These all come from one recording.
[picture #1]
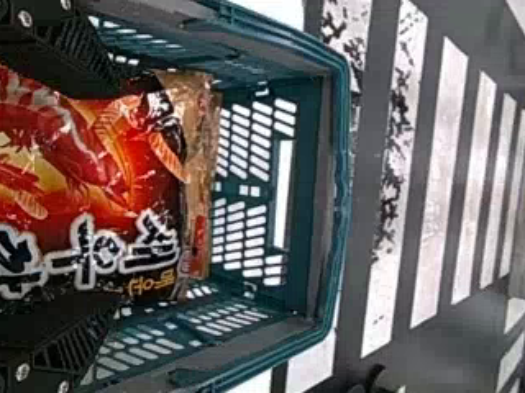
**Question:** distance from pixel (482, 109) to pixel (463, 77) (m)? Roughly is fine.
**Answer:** Approximately 0.7 m.

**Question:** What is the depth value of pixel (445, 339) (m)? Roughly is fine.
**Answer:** Its depth is about 3.5 m.

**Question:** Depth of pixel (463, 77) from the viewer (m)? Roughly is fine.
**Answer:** The depth is 3.0 m.

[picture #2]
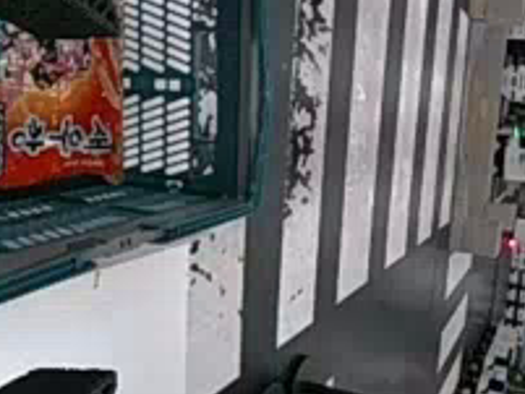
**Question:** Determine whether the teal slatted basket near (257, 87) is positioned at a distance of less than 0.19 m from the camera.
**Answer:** nope

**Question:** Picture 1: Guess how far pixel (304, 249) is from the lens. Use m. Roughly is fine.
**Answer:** 0.3 m from the camera.

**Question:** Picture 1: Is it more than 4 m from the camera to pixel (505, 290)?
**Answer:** yep

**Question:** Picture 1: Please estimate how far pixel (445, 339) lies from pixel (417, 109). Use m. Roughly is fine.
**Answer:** approx 2.3 m

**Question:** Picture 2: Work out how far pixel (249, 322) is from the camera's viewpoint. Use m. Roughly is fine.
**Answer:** Roughly 2.4 m from the viewpoint.

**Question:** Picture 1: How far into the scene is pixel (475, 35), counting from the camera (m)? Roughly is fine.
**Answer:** About 3.1 m.

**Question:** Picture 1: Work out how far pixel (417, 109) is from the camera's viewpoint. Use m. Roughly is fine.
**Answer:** Its depth is about 2.5 m.

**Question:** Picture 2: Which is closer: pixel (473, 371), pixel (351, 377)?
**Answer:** Pixel (351, 377).

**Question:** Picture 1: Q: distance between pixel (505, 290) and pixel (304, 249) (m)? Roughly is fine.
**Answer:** Estimated: 6.2 m.

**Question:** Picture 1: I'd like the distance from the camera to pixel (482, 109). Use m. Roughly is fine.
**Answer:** Around 3.5 m.

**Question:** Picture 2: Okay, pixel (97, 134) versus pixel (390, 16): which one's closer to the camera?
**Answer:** That's pixel (97, 134).

